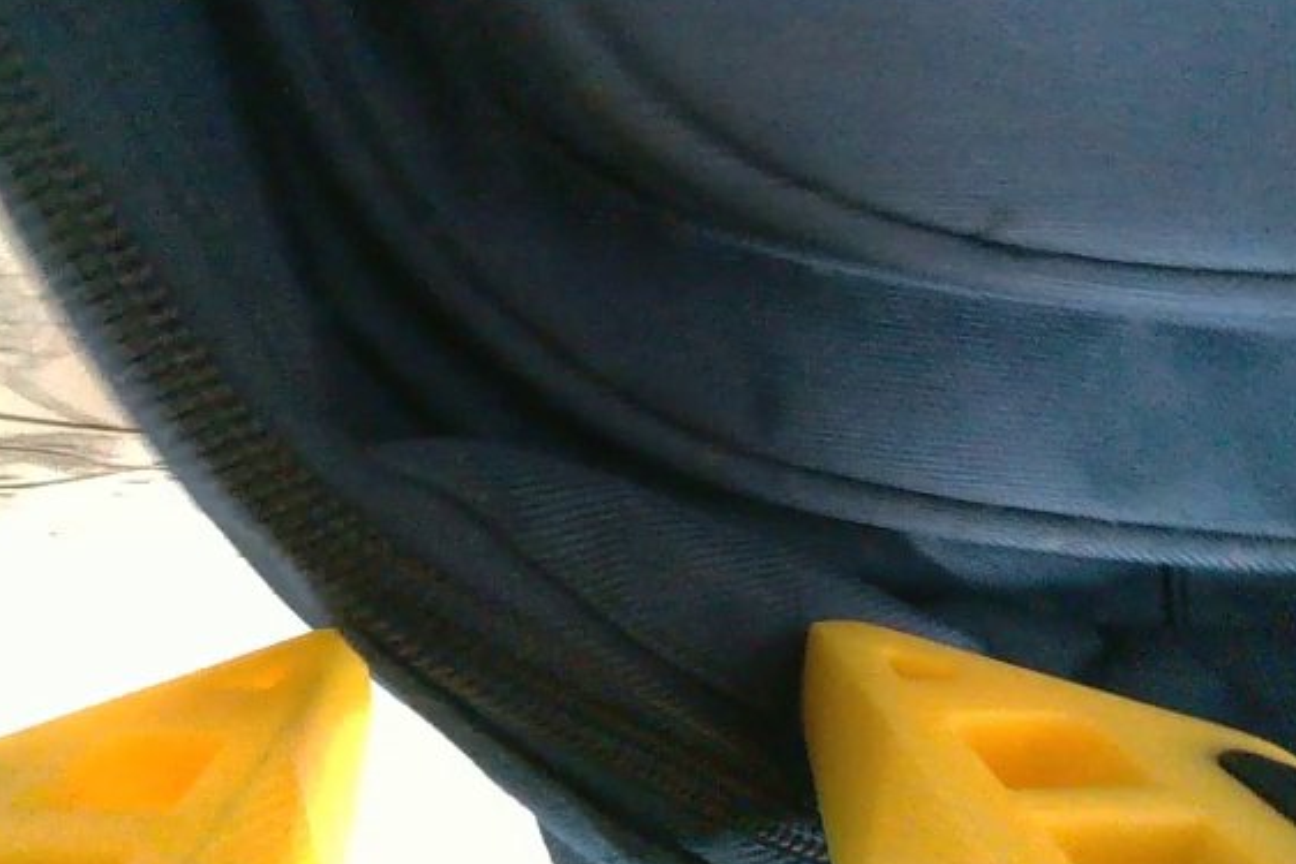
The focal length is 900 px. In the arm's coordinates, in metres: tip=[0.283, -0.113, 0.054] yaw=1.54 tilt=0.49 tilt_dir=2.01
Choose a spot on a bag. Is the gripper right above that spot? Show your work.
Bag: pixel (741, 222)
Where the gripper would land: (590, 666)
Offset right in the image ~ 0.029 m
Offset up in the image ~ 0.043 m
Image right, in the arm's axes = (cos(yaw), sin(yaw)) = (cos(1.54), sin(1.54)) = (0.031, 1.000)
Image up, in the arm's axes = (-sin(yaw), cos(yaw)) = (-1.000, 0.031)
Move = offset right * image right + offset up * image up = 0.029 * (0.031, 1.000) + 0.043 * (-1.000, 0.031) = (-0.042, 0.030) m
Goal = tip + move = (0.283, -0.113) + (-0.042, 0.030) = (0.241, -0.083) m
Length of the move = sqrt((-0.042)**2 + 0.030**2) = 0.052 m
Lined up (within 0.02 m)? 0.052 >= 0.02, so no
